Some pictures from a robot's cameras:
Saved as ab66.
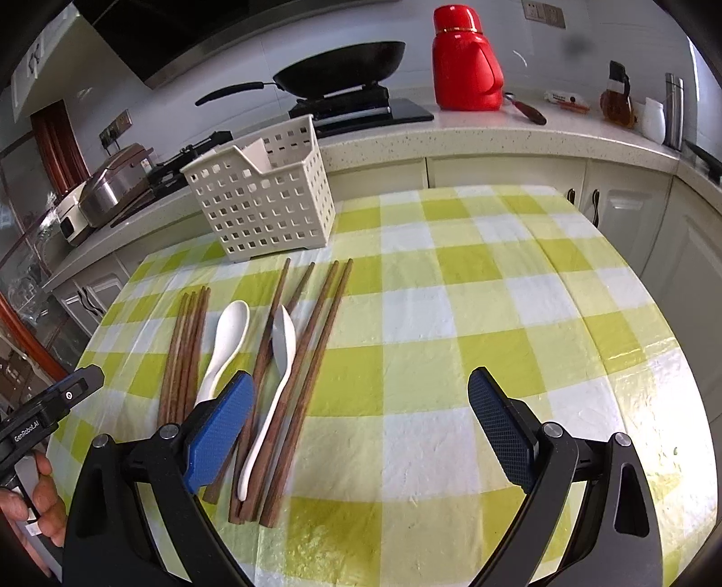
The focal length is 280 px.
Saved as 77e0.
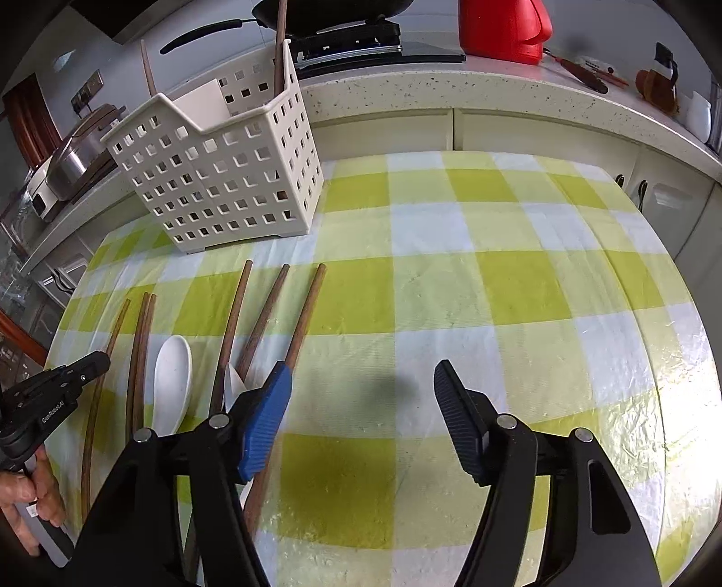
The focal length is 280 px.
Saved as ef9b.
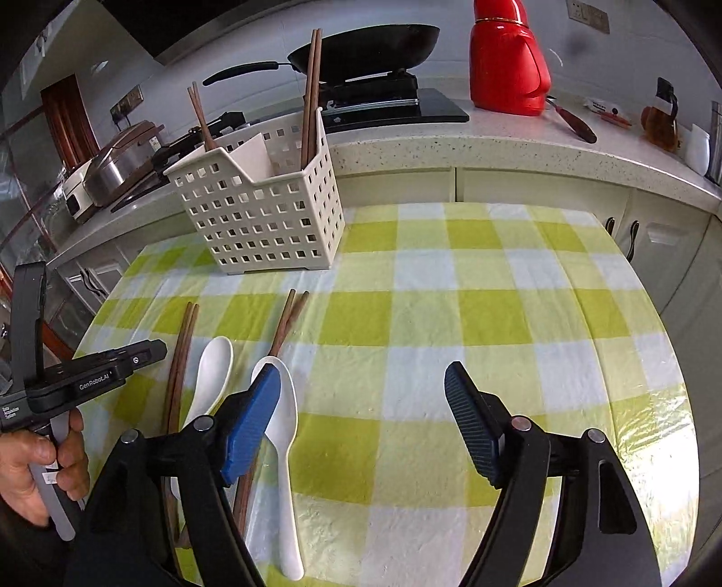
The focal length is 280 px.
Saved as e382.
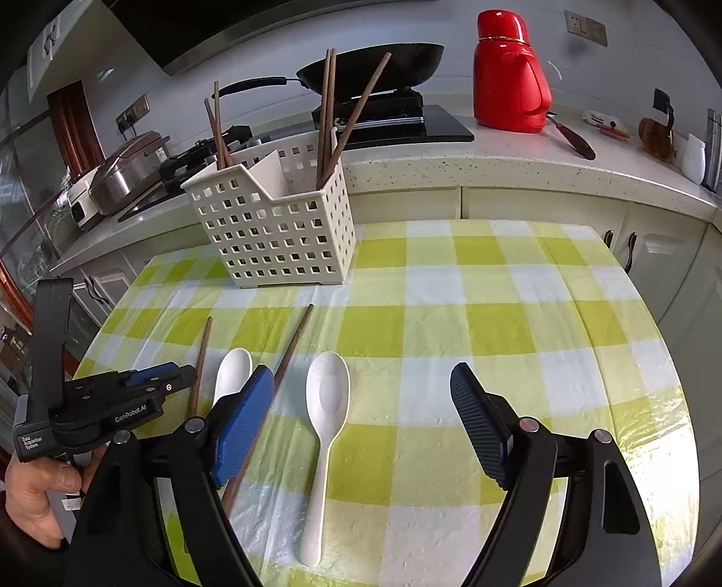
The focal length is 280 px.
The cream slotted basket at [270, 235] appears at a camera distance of 25 centimetres.
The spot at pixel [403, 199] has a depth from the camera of 35 centimetres.
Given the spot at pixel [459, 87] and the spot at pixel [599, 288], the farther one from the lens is the spot at pixel [459, 87].
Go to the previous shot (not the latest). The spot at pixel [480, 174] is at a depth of 30 centimetres.
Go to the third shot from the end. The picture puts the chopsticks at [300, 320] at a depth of 16 centimetres.
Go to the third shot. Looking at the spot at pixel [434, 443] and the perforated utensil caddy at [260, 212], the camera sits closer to the spot at pixel [434, 443].
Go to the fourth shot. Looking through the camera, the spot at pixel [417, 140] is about 33 centimetres away.
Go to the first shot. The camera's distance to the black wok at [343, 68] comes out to 39 centimetres.
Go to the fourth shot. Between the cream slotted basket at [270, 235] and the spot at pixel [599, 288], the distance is 35 centimetres.
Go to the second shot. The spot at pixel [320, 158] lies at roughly 28 centimetres from the camera.
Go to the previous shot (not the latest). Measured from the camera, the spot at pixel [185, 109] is 71 centimetres away.
